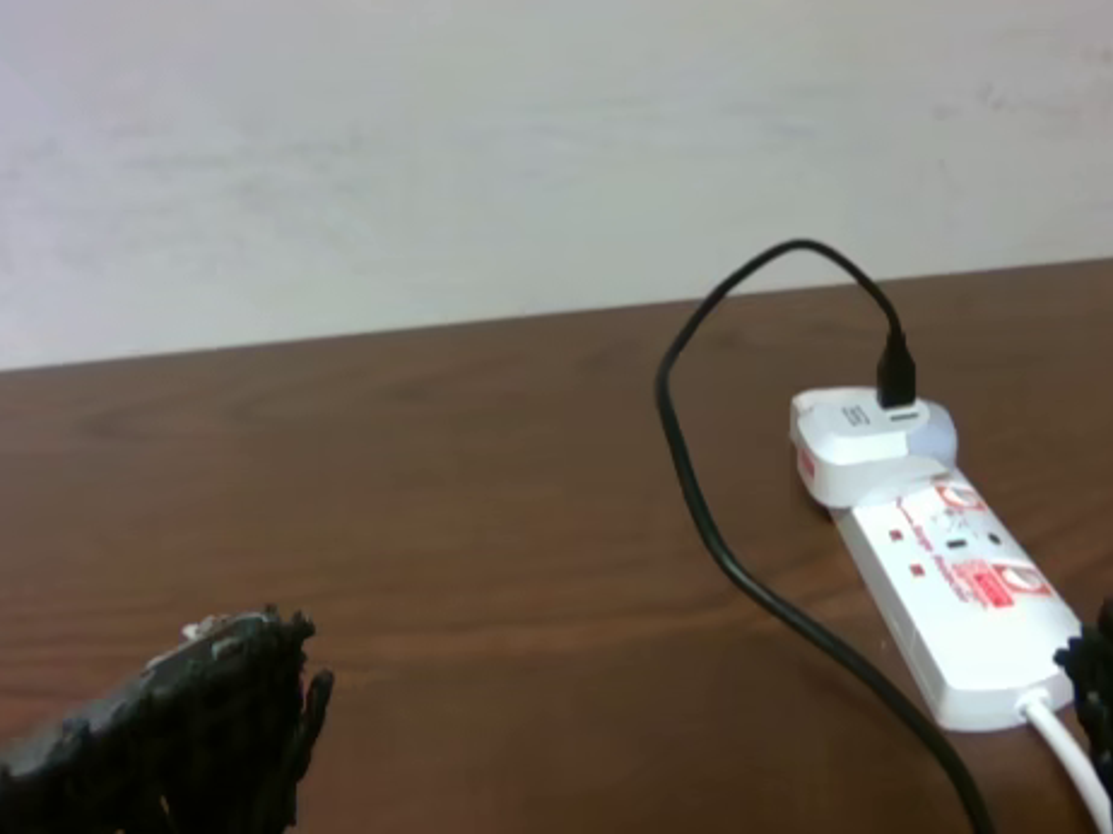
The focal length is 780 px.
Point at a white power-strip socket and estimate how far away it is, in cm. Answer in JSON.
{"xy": [981, 620], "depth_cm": 29.4}
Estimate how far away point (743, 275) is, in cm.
63.3
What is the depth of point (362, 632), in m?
0.343
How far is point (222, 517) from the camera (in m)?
0.422
